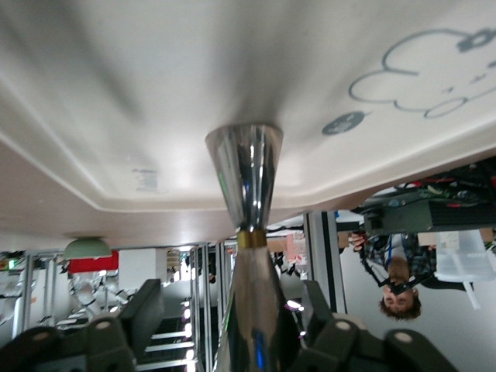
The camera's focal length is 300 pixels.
Is 68 mm more than the distance from the fingertips to the metal jigger? Reply YES or NO.
=> YES
